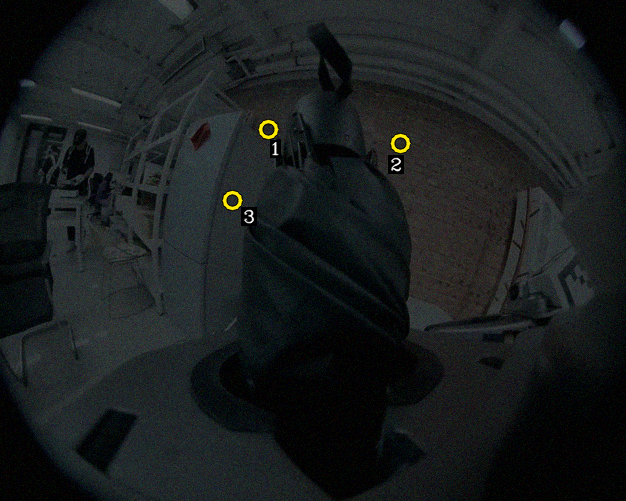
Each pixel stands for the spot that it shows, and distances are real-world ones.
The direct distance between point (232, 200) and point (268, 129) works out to 94.8 cm.
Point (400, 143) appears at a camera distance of 90.7 cm.
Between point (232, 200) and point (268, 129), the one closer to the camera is point (232, 200).
